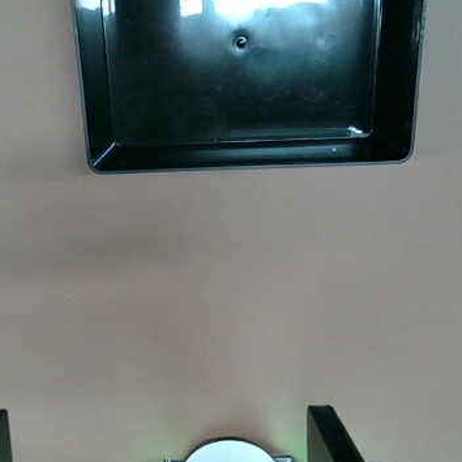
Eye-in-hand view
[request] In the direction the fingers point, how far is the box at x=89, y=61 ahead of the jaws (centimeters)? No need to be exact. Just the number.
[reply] 39
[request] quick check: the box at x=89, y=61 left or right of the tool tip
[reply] left
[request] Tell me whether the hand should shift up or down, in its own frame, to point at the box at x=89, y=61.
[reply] up
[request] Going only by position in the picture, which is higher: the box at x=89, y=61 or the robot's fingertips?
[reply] the box at x=89, y=61
